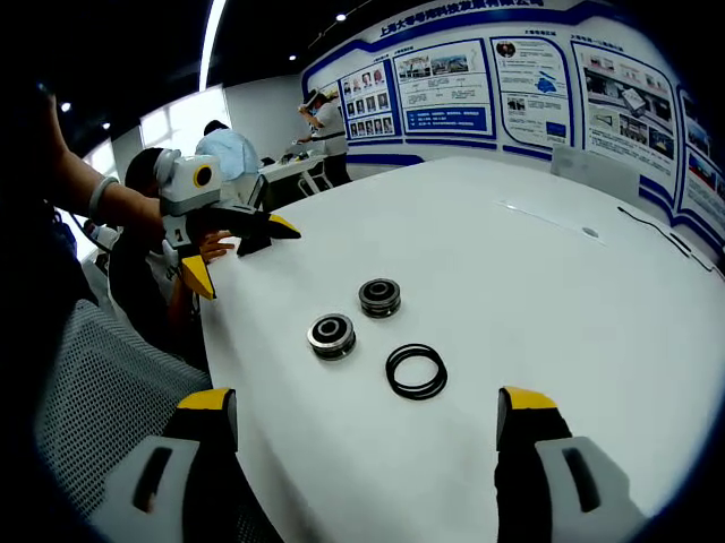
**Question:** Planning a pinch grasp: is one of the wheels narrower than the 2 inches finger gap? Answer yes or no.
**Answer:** Yes.

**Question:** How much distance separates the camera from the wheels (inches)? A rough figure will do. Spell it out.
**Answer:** Eight inches.

